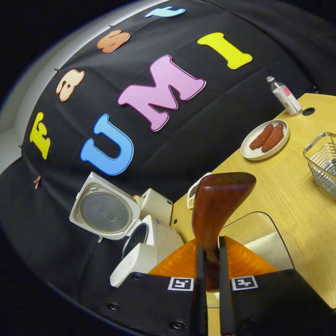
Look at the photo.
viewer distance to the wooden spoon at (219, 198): 8 cm.
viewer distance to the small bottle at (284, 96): 33 cm.
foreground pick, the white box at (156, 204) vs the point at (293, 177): The point at (293, 177).
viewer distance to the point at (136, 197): 70 cm.
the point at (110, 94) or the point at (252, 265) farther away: The point at (110, 94).
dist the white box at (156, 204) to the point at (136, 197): 11 cm.
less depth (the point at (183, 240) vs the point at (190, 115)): The point at (183, 240).
